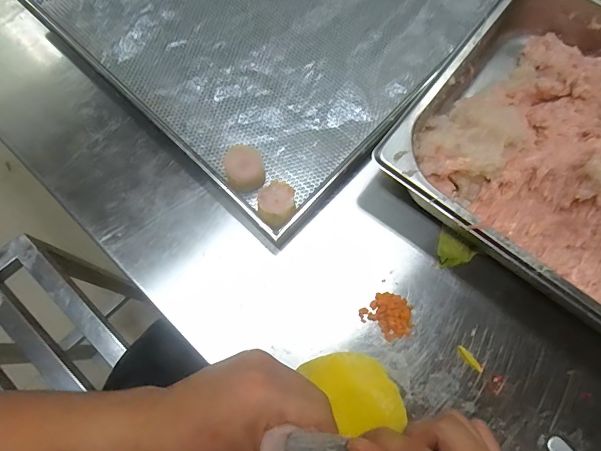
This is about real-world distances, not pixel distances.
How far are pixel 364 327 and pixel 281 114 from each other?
24.7cm

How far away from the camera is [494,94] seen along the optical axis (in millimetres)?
444

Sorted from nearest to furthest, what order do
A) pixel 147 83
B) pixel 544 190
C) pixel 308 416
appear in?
pixel 308 416 < pixel 544 190 < pixel 147 83

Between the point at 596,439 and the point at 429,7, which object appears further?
the point at 429,7

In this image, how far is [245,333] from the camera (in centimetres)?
36.0

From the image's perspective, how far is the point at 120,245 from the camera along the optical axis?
385 millimetres

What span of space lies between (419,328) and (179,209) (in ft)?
0.872

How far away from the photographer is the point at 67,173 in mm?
409

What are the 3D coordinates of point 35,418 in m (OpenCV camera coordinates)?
(-0.167, 0.122, 0.244)

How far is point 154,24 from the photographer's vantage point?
0.457m

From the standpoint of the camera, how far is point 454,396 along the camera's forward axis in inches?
13.86

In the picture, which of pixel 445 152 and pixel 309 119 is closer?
pixel 445 152

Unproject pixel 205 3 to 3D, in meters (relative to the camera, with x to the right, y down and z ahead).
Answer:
(-0.116, -0.272, 0.473)

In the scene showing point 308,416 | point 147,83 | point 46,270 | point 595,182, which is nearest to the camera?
point 308,416

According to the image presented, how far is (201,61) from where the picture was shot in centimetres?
45.0

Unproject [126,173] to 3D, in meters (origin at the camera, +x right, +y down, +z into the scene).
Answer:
(-0.184, -0.055, 0.409)

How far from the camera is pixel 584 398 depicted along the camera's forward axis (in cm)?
35.9

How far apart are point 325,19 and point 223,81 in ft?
0.492

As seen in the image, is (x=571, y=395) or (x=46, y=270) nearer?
(x=571, y=395)

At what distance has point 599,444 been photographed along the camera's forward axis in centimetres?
34.7

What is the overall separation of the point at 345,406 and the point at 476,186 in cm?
25.0

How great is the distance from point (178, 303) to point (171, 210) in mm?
96

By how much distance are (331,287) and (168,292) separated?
158mm
